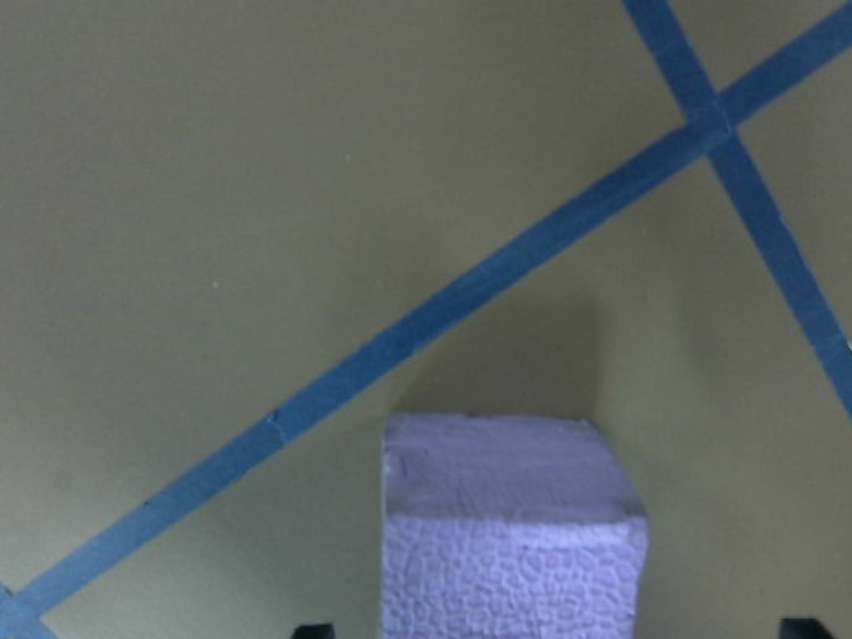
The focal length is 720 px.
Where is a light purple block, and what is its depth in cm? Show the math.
Location: (516, 536)
Edge pixels: (384, 580), (636, 592)
Size in the image = sqrt((636 - 384)**2 + (592 - 580)**2) = 252 px
Real size ~ 5.2 cm
Depth = focal length * real size / size in the image = 720 * 5.2 / 252 = 14.9 cm
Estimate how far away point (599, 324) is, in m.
0.202
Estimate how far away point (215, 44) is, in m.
0.175
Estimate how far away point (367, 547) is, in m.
0.213
